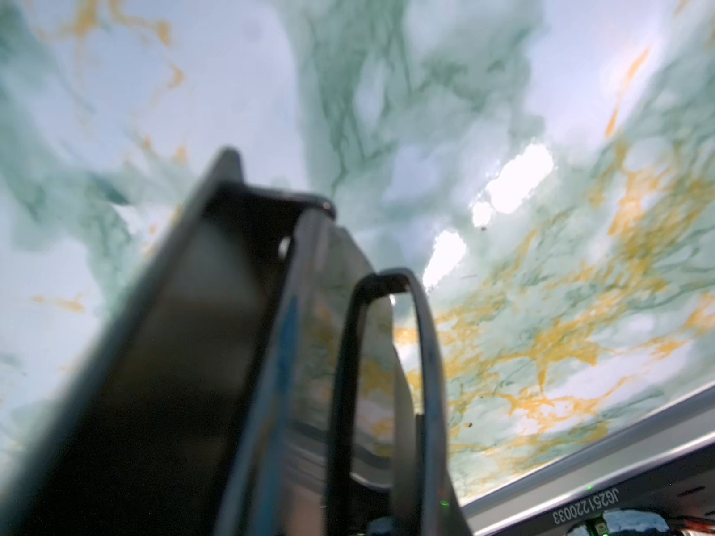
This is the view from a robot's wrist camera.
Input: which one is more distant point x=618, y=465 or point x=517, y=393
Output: point x=618, y=465
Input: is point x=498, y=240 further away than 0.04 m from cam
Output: Yes.
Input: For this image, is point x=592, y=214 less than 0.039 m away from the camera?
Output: No.
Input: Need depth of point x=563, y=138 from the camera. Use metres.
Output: 0.074
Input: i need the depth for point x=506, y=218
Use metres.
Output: 0.087
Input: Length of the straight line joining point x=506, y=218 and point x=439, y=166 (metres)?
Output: 0.026
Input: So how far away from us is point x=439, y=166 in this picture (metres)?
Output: 0.082
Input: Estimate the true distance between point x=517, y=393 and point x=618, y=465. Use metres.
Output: 0.098
